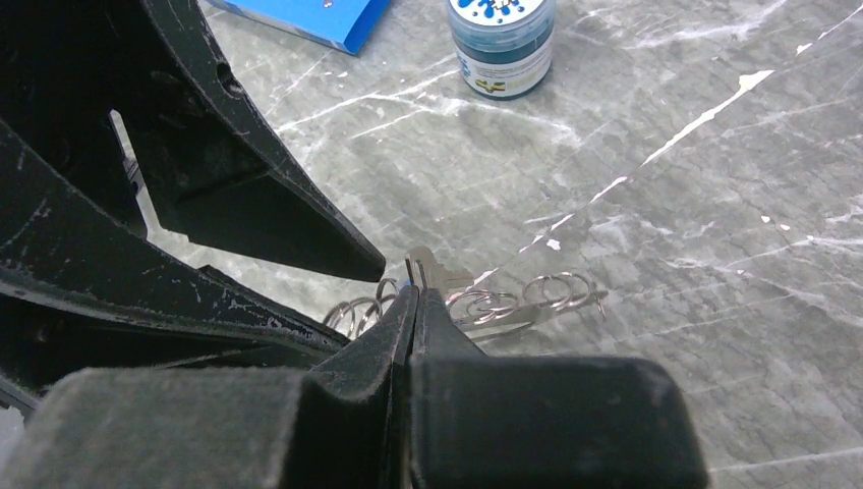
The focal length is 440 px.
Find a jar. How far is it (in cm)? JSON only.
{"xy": [502, 28], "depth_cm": 24.3}
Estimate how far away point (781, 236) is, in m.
0.251
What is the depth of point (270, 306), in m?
0.111
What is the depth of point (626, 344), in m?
0.253
